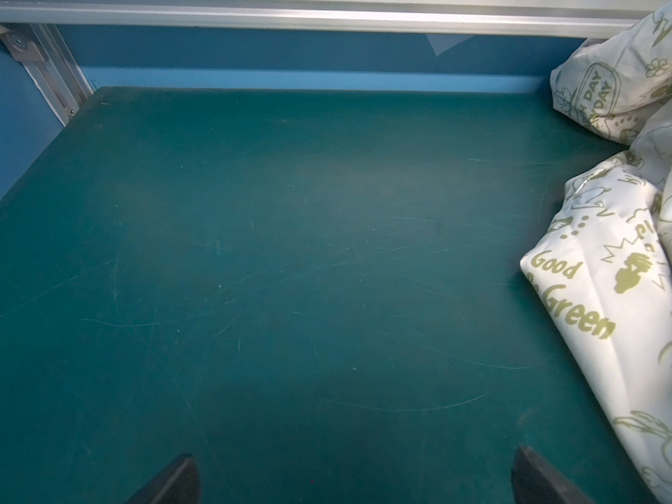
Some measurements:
the surface at (168,357) compared to the surface at (288,459), nearer - The surface at (288,459).
camera depth of the surface at (6,175) - 321mm.
closest to lens, the surface at (525,402) or the surface at (231,262) - The surface at (525,402).
the surface at (234,347) z-depth - 176mm.
sensor-to-surface at (179,394) distance - 160mm.
3D distance between the surface at (6,175) and the surface at (288,459) - 375mm.
